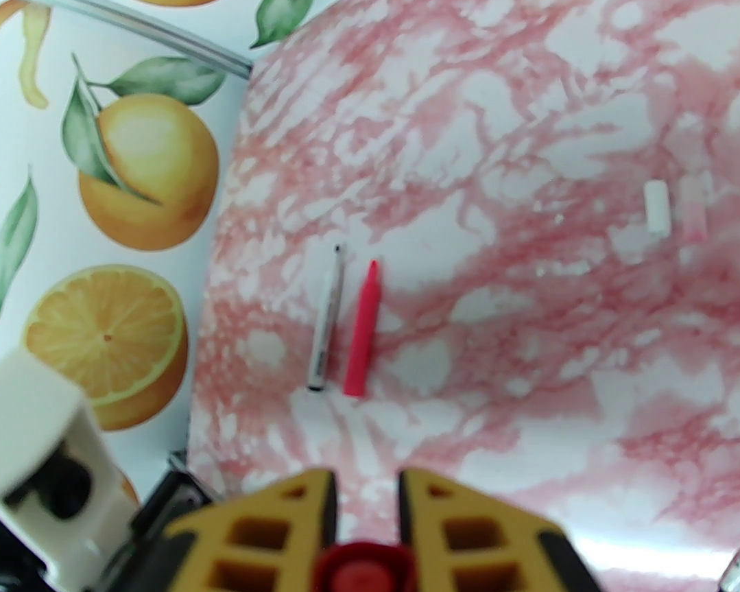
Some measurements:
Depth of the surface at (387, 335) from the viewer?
376 mm
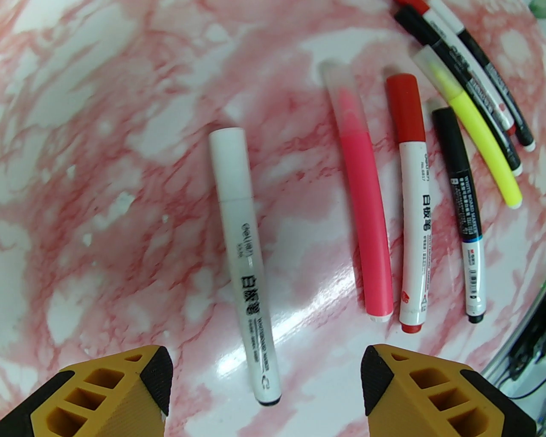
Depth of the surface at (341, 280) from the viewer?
145 mm
